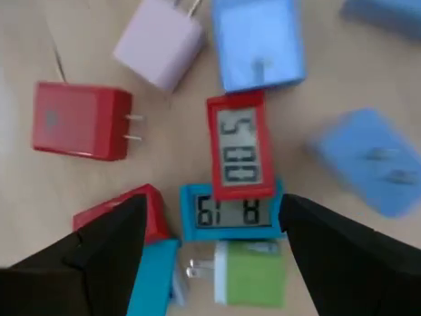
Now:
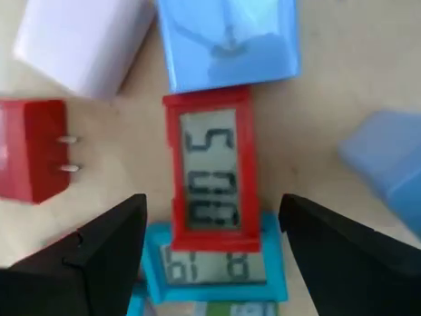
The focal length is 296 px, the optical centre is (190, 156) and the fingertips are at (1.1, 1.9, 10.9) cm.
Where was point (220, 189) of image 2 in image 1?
[246, 158]
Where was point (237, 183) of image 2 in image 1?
[256, 155]
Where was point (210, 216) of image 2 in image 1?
[238, 175]
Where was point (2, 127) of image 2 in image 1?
[95, 105]
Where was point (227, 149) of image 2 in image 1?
[250, 132]
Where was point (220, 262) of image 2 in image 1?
[238, 210]
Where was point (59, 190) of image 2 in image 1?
[120, 158]
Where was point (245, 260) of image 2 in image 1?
[257, 209]
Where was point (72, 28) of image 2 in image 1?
[158, 42]
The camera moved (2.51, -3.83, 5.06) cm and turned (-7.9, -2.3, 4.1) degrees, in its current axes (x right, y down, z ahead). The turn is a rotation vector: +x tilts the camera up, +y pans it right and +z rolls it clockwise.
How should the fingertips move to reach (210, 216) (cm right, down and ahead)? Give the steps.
Same point in image 1: (238, 175)
Lens distortion: small
Without the rotation = (238, 175) rotated by (7.9, 2.3, -4.1) degrees = (250, 130)
Disparity in y = 130 - 216 = -86 px
Pixels from centre = 130 - 156 = -26 px
Depth = (focal length · move down - pixels from centre · move ahead) / disparity = (296 · (-3.83) - (-26) · 5.06) / (-86) = (-1133.68 - (-131.56)) / (-86) = -1002.12 / (-86) = 11.7 cm
Right of the camera = (x - centre x) · depth / focal length = (210 - 190) · 11.7 / 296 = 0.8 cm
Down from the camera = (y - centre y) · depth / focal length = (216 - 156) · 11.7 / 296 = 2.4 cm
From the fingertips = (right, down, depth) - fingertips = (0.8, 2.4, 11.7) - (1.1, 1.9, 10.9) = (-0.3, 0.5, 0.8) cm
Between the fingers? yes
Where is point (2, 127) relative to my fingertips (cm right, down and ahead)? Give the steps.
Same point in image 1: (95, 105)
Lens distortion: small
Without the rotation = (95, 105) rotated by (7.9, 2.3, -4.1) degrees = (100, 69)
Disparity in x = 100 - 2 = 98 px
Pixels from centre = 100 - 190 = -90 px
Depth = (focal length · move right - pixels from centre · move ahead) / disparity = (296 · 2.51 - (-90) · 5.06) / 98 = (742.96 - (-455.4)) / 98 = 1198.36 / 98 = 12.2 cm
Right of the camera ≈ -7.9 cm
Down from the camera ≈ -1.2 cm
From the fingertips = (right, down, depth) - fingertips = (-7.9, -1.2, 12.2) - (1.1, 1.9, 10.9) = (-9.0, -3.1, 1.3) cm
Between the fingers? no
